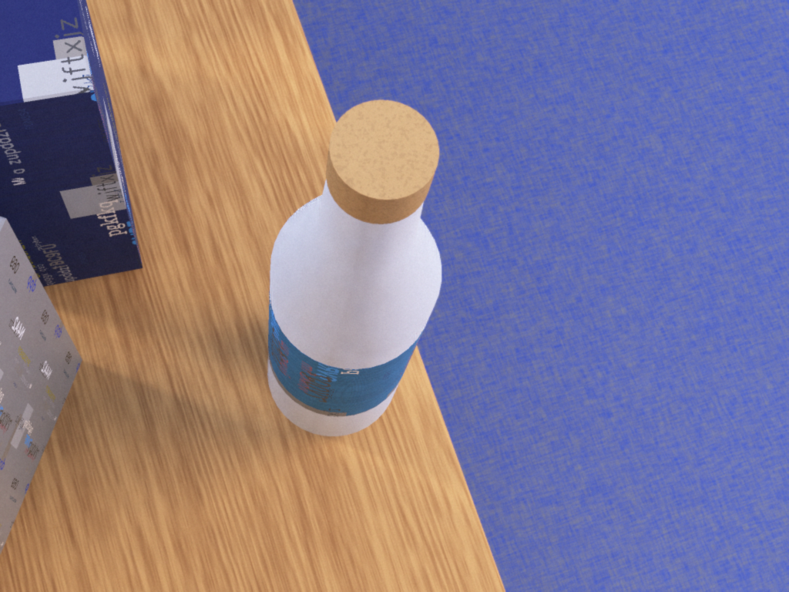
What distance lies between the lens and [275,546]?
1.623 feet

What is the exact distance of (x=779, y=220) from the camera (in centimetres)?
140.1

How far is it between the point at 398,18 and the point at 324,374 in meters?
1.088

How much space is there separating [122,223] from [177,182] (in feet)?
0.245

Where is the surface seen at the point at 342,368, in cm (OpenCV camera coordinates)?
(-1.9, 2.6, 40.5)

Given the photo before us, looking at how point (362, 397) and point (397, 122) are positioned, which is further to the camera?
point (362, 397)

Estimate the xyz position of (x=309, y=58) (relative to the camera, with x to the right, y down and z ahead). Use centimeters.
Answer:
(-4.3, -12.1, 57.6)

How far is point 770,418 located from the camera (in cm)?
131.4

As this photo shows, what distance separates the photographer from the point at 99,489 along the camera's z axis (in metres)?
0.494

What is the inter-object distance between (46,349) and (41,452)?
6.6 centimetres

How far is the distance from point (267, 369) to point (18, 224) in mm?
126

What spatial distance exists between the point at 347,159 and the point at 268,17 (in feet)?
0.989

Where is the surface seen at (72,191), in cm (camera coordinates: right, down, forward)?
(-12.4, -4.0, 43.7)

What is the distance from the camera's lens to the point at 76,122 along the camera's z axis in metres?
0.388

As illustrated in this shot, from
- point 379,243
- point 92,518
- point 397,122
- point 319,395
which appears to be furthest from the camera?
point 92,518

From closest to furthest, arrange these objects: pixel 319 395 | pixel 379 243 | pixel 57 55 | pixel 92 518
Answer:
1. pixel 379 243
2. pixel 57 55
3. pixel 319 395
4. pixel 92 518

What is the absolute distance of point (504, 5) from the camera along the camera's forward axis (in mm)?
1459

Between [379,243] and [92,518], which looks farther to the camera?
[92,518]

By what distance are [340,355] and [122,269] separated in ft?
0.573

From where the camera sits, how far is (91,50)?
422 millimetres

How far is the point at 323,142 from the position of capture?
1.842 ft

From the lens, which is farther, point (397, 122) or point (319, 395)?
point (319, 395)

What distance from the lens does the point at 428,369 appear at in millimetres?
1287
